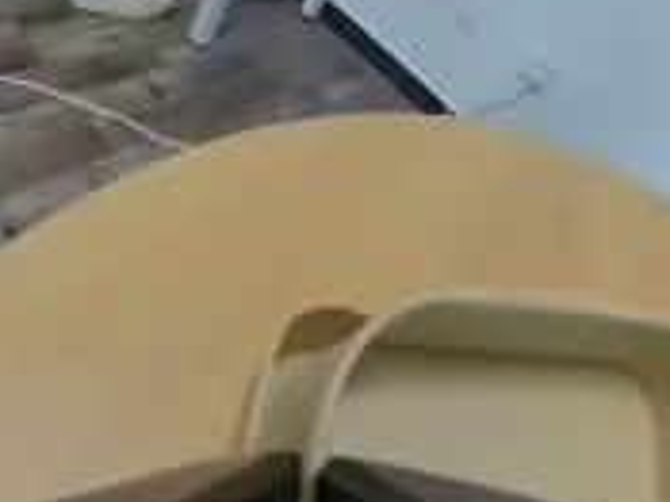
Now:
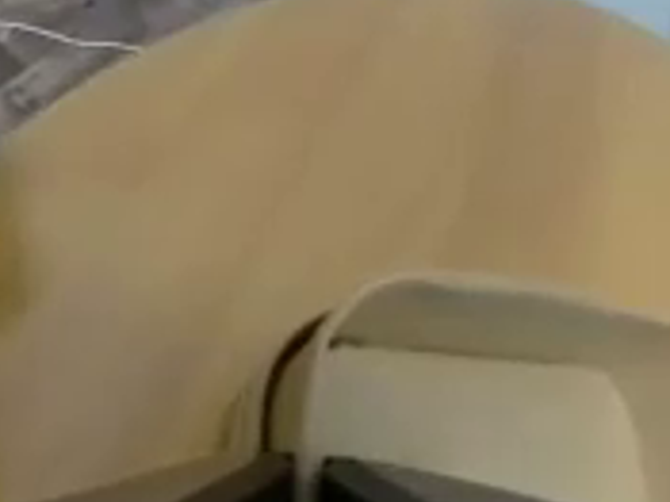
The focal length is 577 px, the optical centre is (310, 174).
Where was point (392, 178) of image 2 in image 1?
[397, 254]
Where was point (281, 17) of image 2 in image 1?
[337, 131]
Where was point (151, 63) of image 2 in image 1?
[242, 143]
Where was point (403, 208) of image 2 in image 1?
[401, 276]
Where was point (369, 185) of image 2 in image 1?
[379, 255]
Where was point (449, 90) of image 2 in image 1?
[455, 204]
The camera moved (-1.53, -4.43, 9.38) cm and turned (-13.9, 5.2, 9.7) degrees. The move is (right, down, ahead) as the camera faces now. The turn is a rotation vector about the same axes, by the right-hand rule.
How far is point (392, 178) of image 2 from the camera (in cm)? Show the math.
Match in image 1: (397, 254)
Lens distortion: small
Corrected for the turn = (397, 254) rotated by (13.9, -5.2, -9.7) degrees = (344, 103)
Parallax in y = 103 - 178 = -75 px
Pixels from centre = 103 - 174 = -71 px
Depth = (focal length · move down - pixels from centre · move ahead) / parallax = (577 · (-4.43) - (-71) · 9.38) / (-75) = (-2556.11 - (-665.98)) / (-75) = -1890.13 / (-75) = 25.2 cm
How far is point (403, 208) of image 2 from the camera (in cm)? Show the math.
Match in image 1: (401, 276)
Lens distortion: small
Corrected for the turn = (401, 276) rotated by (13.9, -5.2, -9.7) degrees = (351, 123)
Parallax in y = 123 - 208 = -85 px
Pixels from centre = 123 - 174 = -51 px
Depth = (focal length · move down - pixels from centre · move ahead) / parallax = (577 · (-4.43) - (-51) · 9.38) / (-85) = (-2556.11 - (-478.38)) / (-85) = -2077.73 / (-85) = 24.4 cm
